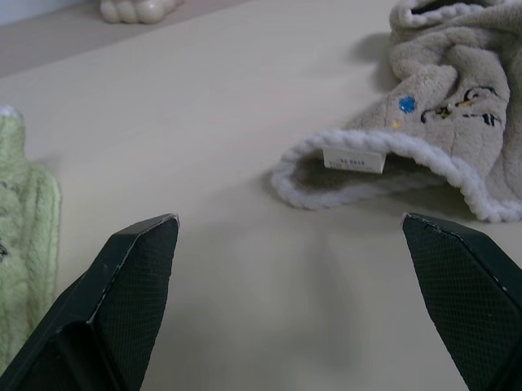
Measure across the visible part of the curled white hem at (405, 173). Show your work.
Real span ≈ 9.5 cm
Opposite edges: (277, 164), (483, 179)
Span in pixels = √((483 - 277)² + (179 - 164)²) = 207 px
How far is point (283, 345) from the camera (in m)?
0.119
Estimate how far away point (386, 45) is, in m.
0.268
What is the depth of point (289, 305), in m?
0.131
